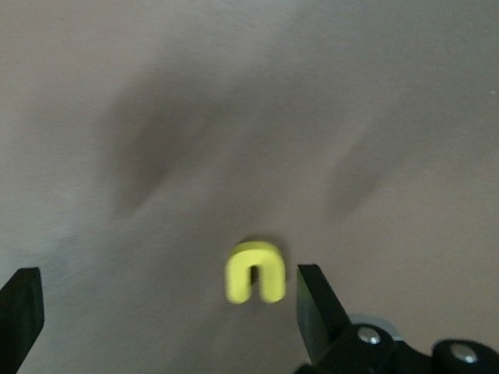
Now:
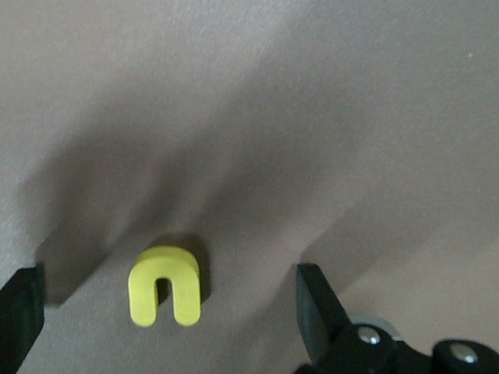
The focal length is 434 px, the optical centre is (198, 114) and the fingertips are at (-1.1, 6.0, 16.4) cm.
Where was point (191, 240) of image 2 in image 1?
[274, 237]
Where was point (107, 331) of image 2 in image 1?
[208, 307]
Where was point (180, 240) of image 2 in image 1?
[266, 237]
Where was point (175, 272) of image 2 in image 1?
[263, 261]
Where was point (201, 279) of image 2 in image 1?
[284, 267]
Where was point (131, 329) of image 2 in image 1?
[226, 306]
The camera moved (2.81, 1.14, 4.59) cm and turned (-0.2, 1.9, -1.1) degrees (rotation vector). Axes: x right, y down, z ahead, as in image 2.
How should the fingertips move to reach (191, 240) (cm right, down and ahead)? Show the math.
Same point in image 1: (274, 237)
Lens distortion: small
Corrected for the turn = (274, 237) rotated by (0.2, -1.9, 1.1) degrees = (257, 236)
Disparity in x = 257 - 191 = 66 px
Pixels from centre = 257 - 198 = 59 px
Depth = (focal length · move right - pixels from centre · move ahead) / disparity = (434 · 2.81 - 59 · 4.59) / 66 = (1219.54 - 270.81) / 66 = 948.73 / 66 = 14.4 cm
Right of the camera = (x - centre x) · depth / focal length = (191 - 198) · 14.4 / 434 = -0.2 cm
Down from the camera = (y - centre y) · depth / focal length = (240 - 114) · 14.4 / 434 = 4.2 cm
From the fingertips = (right, down, depth) - fingertips = (-0.2, 4.2, 14.4) - (-1.1, 6.0, 16.4) = (0.9, -1.8, -2.0) cm
Between the fingers? no
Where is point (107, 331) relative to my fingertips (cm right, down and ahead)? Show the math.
Same point in image 1: (208, 307)
Lens distortion: small
Corrected for the turn = (208, 307) rotated by (0.2, -1.9, 1.1) degrees = (190, 305)
Disparity in x = 190 - 107 = 83 px
Pixels from centre = 190 - 198 = -8 px
Depth = (focal length · move right - pixels from centre · move ahead) / disparity = (434 · 2.81 - (-8) · 4.59) / 83 = (1219.54 - (-36.72)) / 83 = 1256.26 / 83 = 15.1 cm
Right of the camera = (x - centre x) · depth / focal length = (107 - 198) · 15.1 / 434 = -3.2 cm
Down from the camera = (y - centre y) · depth / focal length = (331 - 114) · 15.1 / 434 = 7.5 cm
From the fingertips = (right, down, depth) - fingertips = (-3.2, 7.5, 15.1) - (-1.1, 6.0, 16.4) = (-2.1, 1.5, -1.3) cm
Between the fingers? maybe
